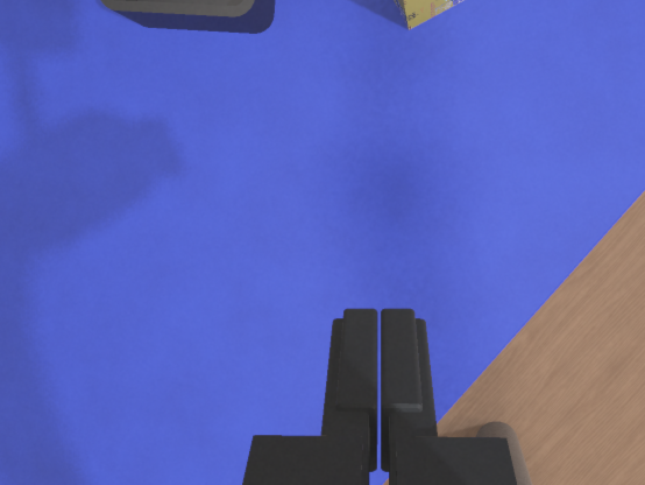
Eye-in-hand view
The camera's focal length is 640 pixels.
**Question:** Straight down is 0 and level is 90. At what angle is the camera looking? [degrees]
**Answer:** 12

